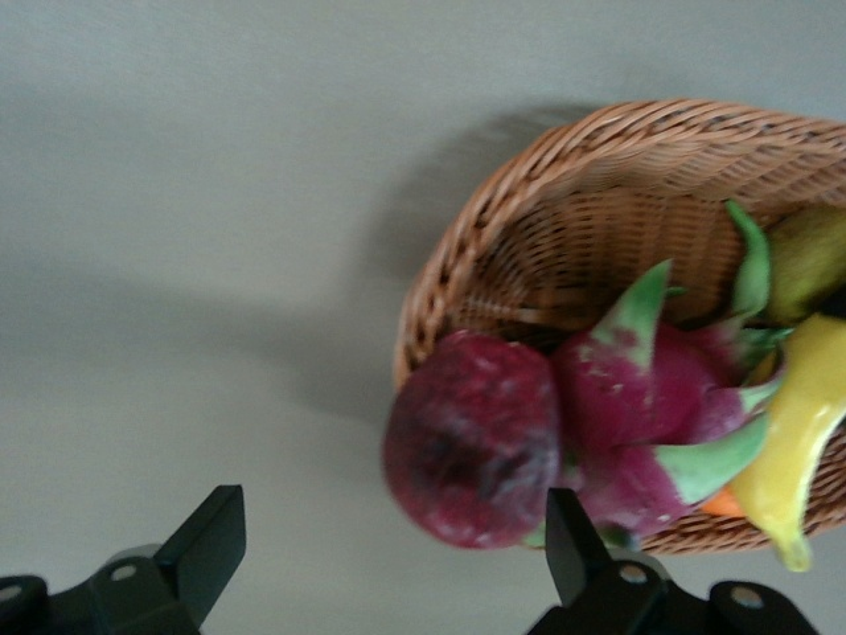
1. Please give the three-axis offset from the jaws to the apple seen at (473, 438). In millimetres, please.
right by 26 millimeters, up by 21 millimeters and forward by 15 millimeters
